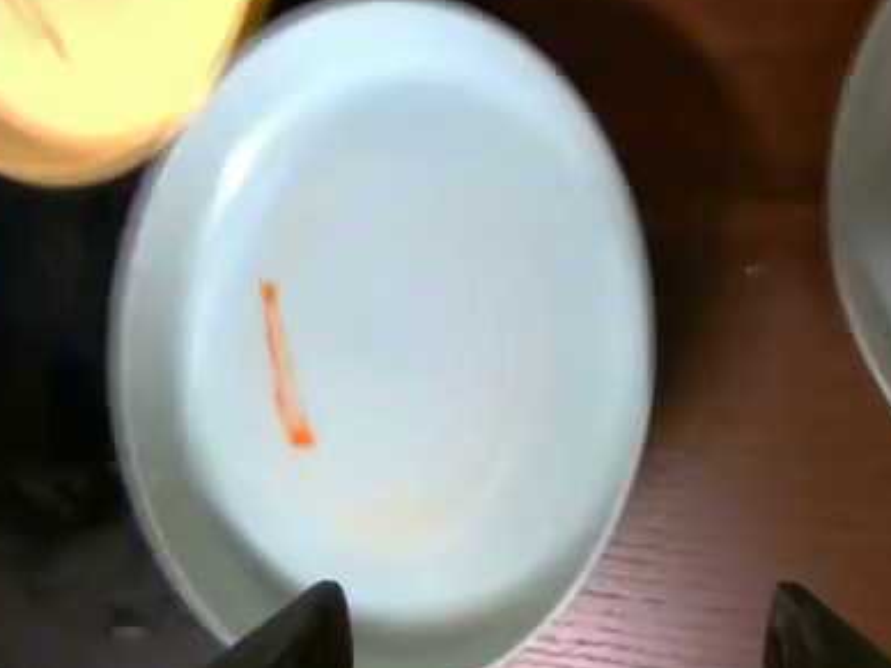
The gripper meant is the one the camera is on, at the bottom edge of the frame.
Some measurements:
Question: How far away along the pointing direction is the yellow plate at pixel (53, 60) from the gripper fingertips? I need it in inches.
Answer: Estimated 7.5 in.

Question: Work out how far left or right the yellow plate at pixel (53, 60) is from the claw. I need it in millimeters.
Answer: Roughly 164 mm left.

